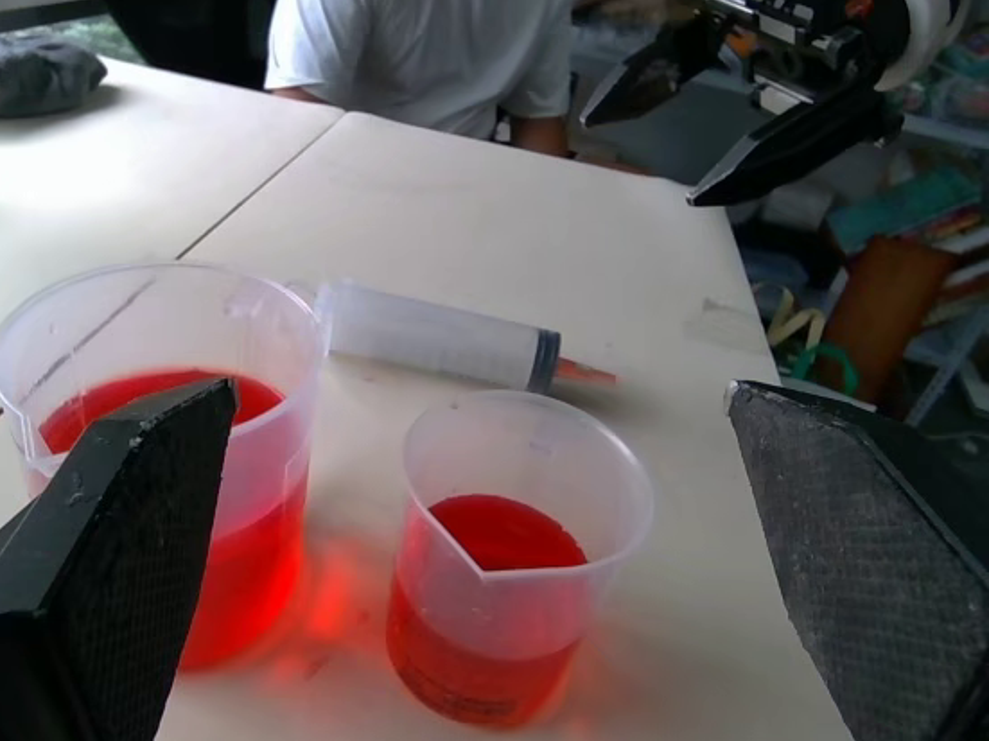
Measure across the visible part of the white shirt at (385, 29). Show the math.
True size ≈ 43.2 cm
Edges: (272, 25), (569, 38)
Apparent size = √((569 - 272)² + (38 - 25)²) = 297 px
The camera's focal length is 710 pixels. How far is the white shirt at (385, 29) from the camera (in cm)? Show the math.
Depth = focal length · true size / apparent size = 710 · 43.2 / 297 = 103.3 cm
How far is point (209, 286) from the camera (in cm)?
24.6
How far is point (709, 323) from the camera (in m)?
0.478
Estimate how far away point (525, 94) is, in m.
1.072
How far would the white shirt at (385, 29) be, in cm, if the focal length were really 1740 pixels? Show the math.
Depth = focal length · true size / apparent size = 1740 · 43.2 / 297 = 253.1 cm
